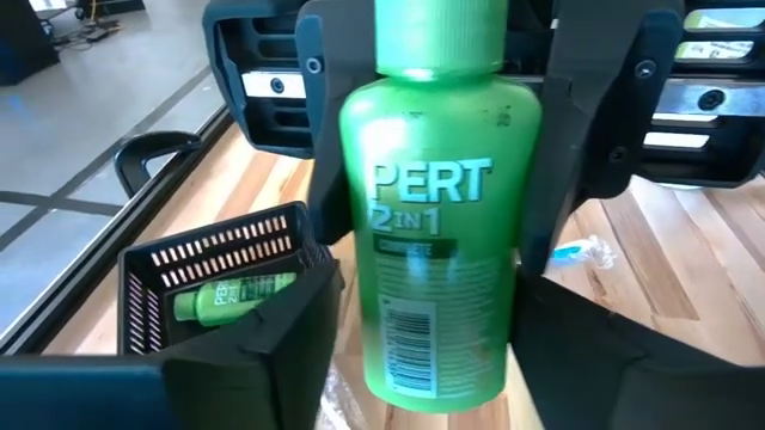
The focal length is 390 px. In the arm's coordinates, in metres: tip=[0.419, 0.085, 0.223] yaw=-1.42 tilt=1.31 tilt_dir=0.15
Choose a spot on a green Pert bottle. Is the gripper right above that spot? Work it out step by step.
Green Pert bottle: pixel (439, 124)
Spot straight below the gripper: (420, 286)
Error right in the picture ≈ 0.000 m
Error up in the picture ≈ -0.010 m (as if seen from straight overhead; perspective puts the point's pixel above the landing spot)
Picture right, in the arm's axes = (cos(yaw), sin(yaw)) = (cos(-1.42), sin(-1.42)) = (0.150, -0.989)
Picture up, in the arm's axes = (-sin(yaw), cos(yaw)) = (0.989, 0.150)
Move = error right · picture right + error up · picture up = 0.000 · (0.150, -0.989) + (-0.010) · (0.989, 0.150) = (-0.010, -0.002) m
Target = tip + move = (0.419, 0.085) + (-0.010, -0.002) = (0.409, 0.083) m
Distance to move = √((-0.010)² + (-0.002)²) = 0.010 m
Lined up (within 0.02 m)? 0.010 < 0.02, so yes
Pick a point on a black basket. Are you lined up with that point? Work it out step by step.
Black basket: pixel (261, 244)
Spot straight below the gripper: (420, 286)
Error right in the picture ≈ -0.126 m
Error up in the picture ≈ 0.206 m
Picture right, in the arm's axes = (cos(yaw), sin(yaw)) = (cos(-1.42), sin(-1.42)) = (0.150, -0.989)
Picture up, in the arm's axes = (-sin(yaw), cos(yaw)) = (0.989, 0.150)
Move = error right · picture right + error up · picture up = -0.126 · (0.150, -0.989) + 0.206 · (0.989, 0.150) = (0.185, 0.156) m
Target = tip + move = (0.419, 0.085) + (0.185, 0.156) = (0.604, 0.241) m
Distance to move = √(0.185² + 0.156²) = 0.242 m
Lined up (within 0.02 m)? 0.242 ≥ 0.02, so no
